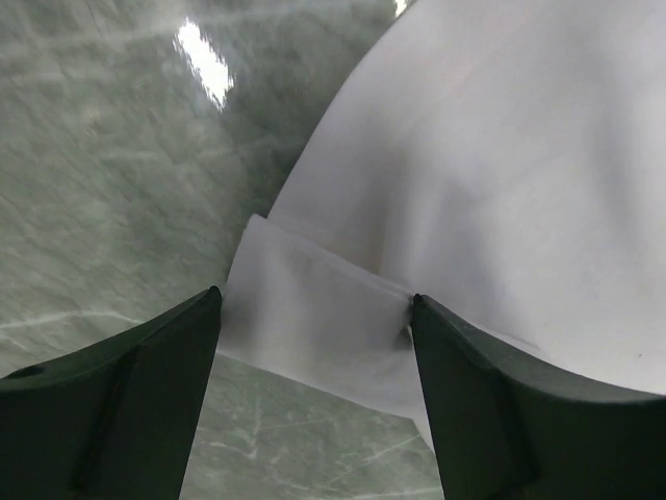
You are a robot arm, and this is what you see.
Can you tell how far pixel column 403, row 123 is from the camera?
13.0 cm
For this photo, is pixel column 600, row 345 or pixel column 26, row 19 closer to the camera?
pixel column 26, row 19
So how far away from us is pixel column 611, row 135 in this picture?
13.0 cm
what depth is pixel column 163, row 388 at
10.1 cm
